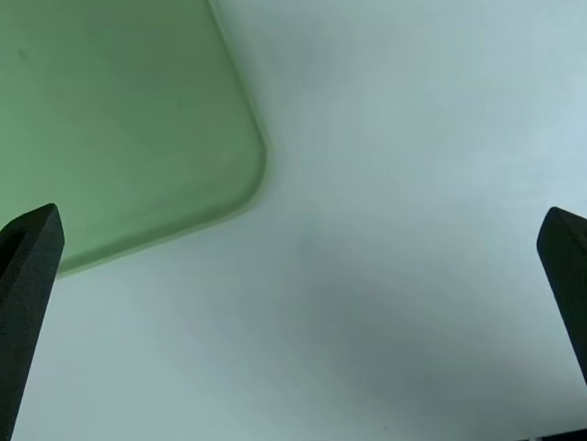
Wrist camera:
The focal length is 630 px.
Q: Need depth of the spot at pixel (531, 10) from the camera.
Options: 14.5 centimetres | 102.6 centimetres | 27.9 centimetres | 53.5 centimetres
A: 27.9 centimetres
Q: Quick one: depth of the spot at pixel (106, 420)?
Options: 26.3 centimetres | 38.2 centimetres
A: 38.2 centimetres
Q: What's the length of the vector from the spot at pixel (531, 10) to the spot at pixel (495, 397)?
Options: 13.0 centimetres | 18.9 centimetres
A: 18.9 centimetres
Q: For this image, determine the depth of the spot at pixel (572, 97).
Options: 28.5 centimetres | 60.0 centimetres | 13.5 centimetres
A: 28.5 centimetres
Q: distance from camera to the spot at pixel (410, 42)?
Options: 114.9 centimetres | 14.6 centimetres | 29.0 centimetres | 57.8 centimetres
A: 29.0 centimetres
Q: Check whether the distance from the camera to the spot at pixel (277, 54) is below 20 centimetres.
Options: Yes | No
A: No
Q: How far does the spot at pixel (495, 397) lie from the point of view of this shot?
Options: 33.1 centimetres | 19.9 centimetres
A: 33.1 centimetres
